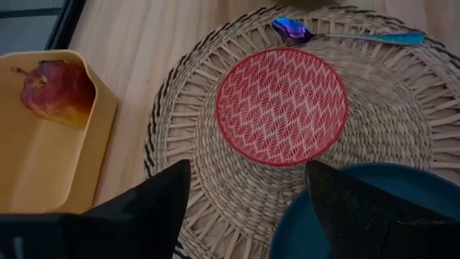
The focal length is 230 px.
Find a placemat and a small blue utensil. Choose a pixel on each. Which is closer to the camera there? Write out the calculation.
Placemat: at (401, 80), depth ≈ 26.2 cm
Small blue utensil: at (291, 29), depth ≈ 29.0 cm
Comparison: 26.2 < 29.0
Closer to the camera: placemat
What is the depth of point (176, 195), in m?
0.084
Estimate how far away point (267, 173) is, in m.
0.253
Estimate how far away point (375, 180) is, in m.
0.215
